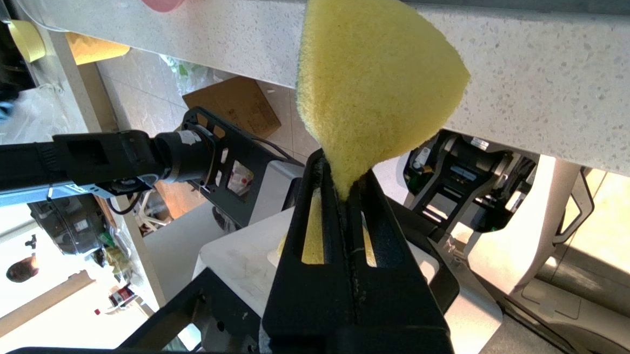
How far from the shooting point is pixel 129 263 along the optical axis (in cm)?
147.2

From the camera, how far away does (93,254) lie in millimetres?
1549

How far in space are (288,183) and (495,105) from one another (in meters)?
0.305

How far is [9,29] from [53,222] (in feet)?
2.195

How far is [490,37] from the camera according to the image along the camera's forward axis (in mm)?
270

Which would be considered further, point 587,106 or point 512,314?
point 512,314

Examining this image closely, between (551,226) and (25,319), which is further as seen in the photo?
(25,319)

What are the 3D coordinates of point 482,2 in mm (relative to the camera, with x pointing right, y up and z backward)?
(137, 143, -288)

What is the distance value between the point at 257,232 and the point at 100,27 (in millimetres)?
630

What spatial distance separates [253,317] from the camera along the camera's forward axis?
265 mm

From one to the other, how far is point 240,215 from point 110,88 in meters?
2.959

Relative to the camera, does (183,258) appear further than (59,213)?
Yes

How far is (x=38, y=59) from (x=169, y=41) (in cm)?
80.7

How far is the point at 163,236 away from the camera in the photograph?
1.958m

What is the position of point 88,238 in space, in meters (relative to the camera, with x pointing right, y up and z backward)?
(-0.928, -0.251, -1.390)

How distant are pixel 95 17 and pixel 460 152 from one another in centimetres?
95.7

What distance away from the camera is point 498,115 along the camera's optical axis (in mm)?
291

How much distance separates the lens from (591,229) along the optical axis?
3.471ft

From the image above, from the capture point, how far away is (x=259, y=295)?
28.2 cm

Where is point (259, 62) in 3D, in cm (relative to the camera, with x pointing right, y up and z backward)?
(-7.2, 14.8, -44.4)

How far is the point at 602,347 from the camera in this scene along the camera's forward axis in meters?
0.930

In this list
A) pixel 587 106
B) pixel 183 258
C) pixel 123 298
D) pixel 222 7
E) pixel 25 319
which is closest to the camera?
pixel 587 106

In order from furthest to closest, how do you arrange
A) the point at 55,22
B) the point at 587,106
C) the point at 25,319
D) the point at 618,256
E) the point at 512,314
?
the point at 25,319 → the point at 618,256 → the point at 55,22 → the point at 512,314 → the point at 587,106
